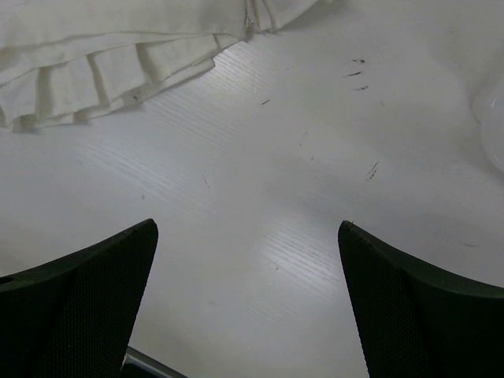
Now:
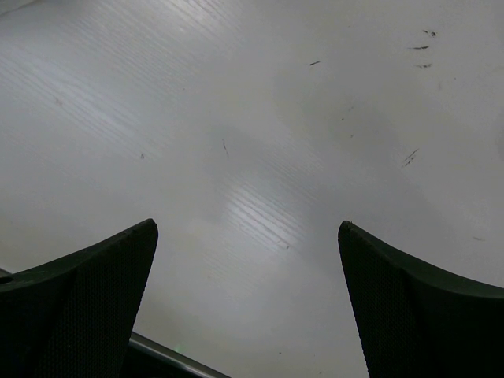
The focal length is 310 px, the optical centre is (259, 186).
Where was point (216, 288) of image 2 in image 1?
[220, 313]
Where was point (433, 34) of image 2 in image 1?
[362, 61]
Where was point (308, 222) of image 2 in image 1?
[290, 242]
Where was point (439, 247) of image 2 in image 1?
[429, 258]
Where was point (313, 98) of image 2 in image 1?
[271, 130]
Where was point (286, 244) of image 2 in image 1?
[275, 265]
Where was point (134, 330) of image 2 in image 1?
[155, 358]
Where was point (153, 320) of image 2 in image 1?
[170, 348]
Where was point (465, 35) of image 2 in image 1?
[391, 57]
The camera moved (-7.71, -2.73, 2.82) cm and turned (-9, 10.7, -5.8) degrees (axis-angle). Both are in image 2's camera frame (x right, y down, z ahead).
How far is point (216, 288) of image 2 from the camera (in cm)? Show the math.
Match in image 1: (220, 313)
Lens distortion: small
With the camera's turn undone = (220, 313) rotated by (9, -10.7, 5.8) degrees = (152, 256)
Shift in x = 152 − 216 = -64 px
Pixels from centre = 152 − 259 = -107 px
Depth = (focal length × move right − pixels from centre × move ahead) ÷ shift = (310 × (-7.71) − (-107) × 2.82) ÷ (-64) = (-2390.1 − (-301.74)) ÷ (-64) = -2088.36 ÷ (-64) = 32.6 cm
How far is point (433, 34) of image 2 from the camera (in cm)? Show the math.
Match in image 1: (362, 61)
Lens distortion: small
With the camera's turn undone = (362, 61) rotated by (9, -10.7, 5.8) degrees = (321, 17)
Shift in x = 321 − 433 = -112 px
Pixels from centre = 321 − 259 = 62 px
Depth = (focal length × move right − pixels from centre × move ahead) ÷ shift = (310 × (-7.71) − 62 × 2.82) ÷ (-112) = (-2390.1 − 174.84) ÷ (-112) = -2564.94 ÷ (-112) = 22.9 cm
